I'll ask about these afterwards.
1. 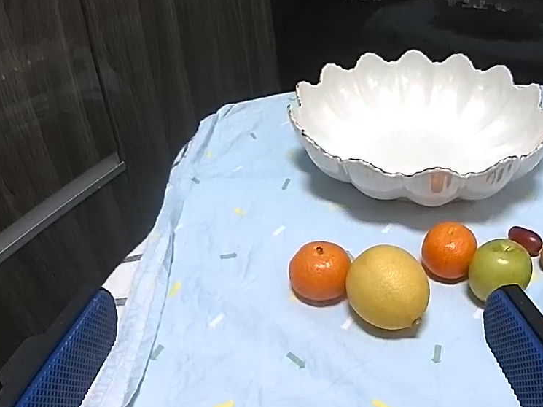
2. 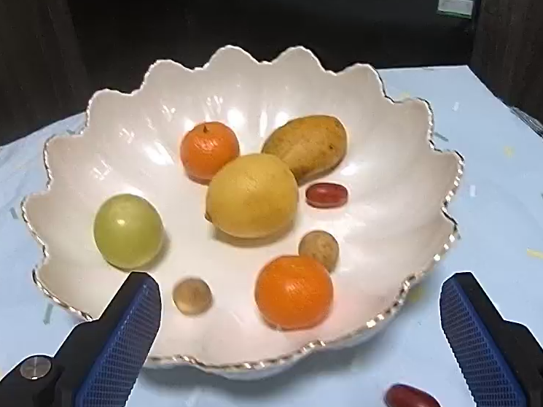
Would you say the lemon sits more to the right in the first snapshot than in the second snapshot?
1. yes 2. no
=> 1
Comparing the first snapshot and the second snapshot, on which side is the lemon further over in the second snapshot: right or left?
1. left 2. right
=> 1
